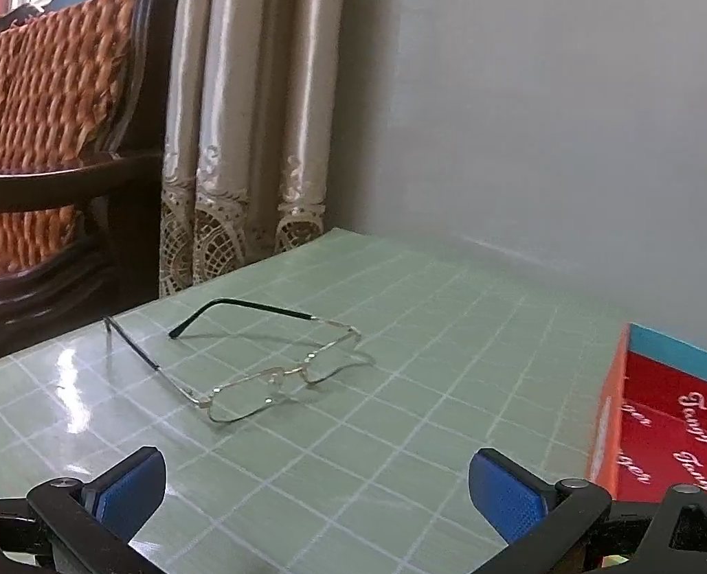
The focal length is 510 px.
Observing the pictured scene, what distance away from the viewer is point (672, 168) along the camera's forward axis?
0.475m

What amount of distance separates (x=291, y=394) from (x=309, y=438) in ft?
0.140

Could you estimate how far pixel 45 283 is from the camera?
62.6 cm

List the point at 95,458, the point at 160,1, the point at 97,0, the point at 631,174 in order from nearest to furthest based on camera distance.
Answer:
the point at 95,458
the point at 631,174
the point at 160,1
the point at 97,0

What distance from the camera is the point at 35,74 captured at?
798mm

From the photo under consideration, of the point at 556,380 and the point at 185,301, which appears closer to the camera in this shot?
the point at 556,380

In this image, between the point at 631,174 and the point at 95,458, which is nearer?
the point at 95,458

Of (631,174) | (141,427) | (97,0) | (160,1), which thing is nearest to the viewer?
(141,427)

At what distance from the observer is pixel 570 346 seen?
422 millimetres

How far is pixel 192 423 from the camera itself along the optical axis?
262mm

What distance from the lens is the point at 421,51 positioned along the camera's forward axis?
595mm

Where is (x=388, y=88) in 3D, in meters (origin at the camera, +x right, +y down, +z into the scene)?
(0.047, -0.257, 0.629)

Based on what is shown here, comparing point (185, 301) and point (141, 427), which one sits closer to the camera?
point (141, 427)

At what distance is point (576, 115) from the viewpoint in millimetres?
520

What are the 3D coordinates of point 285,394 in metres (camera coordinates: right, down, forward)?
(-0.041, 0.065, 0.303)

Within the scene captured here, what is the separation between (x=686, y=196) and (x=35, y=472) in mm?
616

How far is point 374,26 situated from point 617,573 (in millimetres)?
675

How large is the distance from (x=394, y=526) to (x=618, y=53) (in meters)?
0.531

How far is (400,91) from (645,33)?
0.315 meters

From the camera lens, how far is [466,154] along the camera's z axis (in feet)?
1.974

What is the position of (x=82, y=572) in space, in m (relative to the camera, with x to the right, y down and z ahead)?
(-0.042, 0.044, 0.063)

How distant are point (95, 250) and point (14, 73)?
1.913 feet

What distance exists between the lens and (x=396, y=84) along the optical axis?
623 mm
